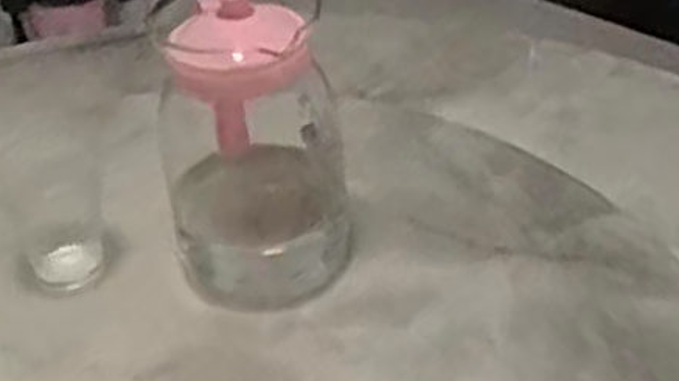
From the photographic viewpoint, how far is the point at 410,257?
2.427 ft

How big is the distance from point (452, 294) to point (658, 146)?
273 mm

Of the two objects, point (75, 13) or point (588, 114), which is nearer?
point (588, 114)

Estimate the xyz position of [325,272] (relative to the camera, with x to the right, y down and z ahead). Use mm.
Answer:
(-9, 55, 715)

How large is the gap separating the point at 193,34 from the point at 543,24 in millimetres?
2134

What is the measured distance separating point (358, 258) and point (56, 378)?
21.5 centimetres

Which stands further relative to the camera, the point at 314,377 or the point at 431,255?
the point at 431,255

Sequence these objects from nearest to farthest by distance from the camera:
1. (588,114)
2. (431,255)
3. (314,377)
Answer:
(314,377) → (431,255) → (588,114)

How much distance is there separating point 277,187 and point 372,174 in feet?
0.278

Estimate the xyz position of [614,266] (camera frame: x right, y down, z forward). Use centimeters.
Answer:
(18.6, 5.1, 72.2)

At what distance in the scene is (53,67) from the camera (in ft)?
3.407

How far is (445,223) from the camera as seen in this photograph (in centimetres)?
77.5

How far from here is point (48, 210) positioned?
712 mm

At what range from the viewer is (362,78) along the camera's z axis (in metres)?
1.024

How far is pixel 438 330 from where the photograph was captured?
2.258 feet

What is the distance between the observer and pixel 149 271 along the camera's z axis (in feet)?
2.435

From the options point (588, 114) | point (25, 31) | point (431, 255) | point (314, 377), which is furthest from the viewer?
point (25, 31)

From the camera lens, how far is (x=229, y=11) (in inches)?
24.84

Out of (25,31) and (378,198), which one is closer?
(378,198)

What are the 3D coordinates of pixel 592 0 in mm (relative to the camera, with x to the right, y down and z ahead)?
(637, -477, 2666)

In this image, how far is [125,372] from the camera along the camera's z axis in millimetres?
668

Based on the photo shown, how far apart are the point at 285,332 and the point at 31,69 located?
497 mm

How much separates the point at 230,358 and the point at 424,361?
122 mm
